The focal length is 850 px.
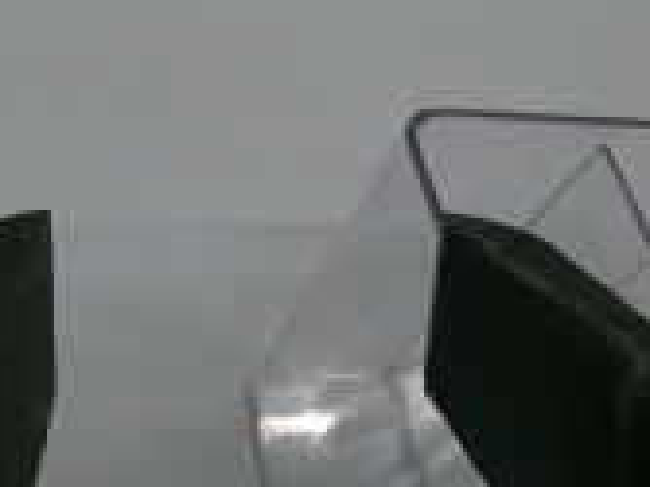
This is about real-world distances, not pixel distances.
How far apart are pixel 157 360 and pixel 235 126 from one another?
0.288ft

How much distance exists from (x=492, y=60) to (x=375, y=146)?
7.3 cm

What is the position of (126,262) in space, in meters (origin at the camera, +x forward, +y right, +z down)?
(0.228, -0.055, 0.005)

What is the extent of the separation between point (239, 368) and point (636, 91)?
0.678 feet

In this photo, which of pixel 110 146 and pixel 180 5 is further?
pixel 180 5

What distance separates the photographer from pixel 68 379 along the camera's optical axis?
20.4cm

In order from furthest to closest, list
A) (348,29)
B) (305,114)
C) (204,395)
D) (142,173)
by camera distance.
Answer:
(348,29) > (305,114) > (142,173) > (204,395)

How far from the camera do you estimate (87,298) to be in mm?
218

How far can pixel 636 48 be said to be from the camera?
36.2cm

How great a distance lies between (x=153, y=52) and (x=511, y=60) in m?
0.137

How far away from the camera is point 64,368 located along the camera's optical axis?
0.673 ft

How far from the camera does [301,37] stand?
0.994 ft

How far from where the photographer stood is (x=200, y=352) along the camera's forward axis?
221 millimetres

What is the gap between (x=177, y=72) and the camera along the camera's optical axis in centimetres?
27.4

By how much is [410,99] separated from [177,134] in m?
0.087

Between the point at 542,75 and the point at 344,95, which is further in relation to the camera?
the point at 542,75

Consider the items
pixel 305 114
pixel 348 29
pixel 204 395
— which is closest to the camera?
pixel 204 395

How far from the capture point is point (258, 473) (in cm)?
20.8

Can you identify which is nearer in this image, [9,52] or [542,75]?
[9,52]

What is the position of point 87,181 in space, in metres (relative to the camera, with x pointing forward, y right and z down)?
(0.239, -0.069, -0.018)

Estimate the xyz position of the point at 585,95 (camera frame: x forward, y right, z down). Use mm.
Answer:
(335, 95, -55)

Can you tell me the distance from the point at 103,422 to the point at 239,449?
0.114 feet

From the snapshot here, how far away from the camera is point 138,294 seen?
0.224m
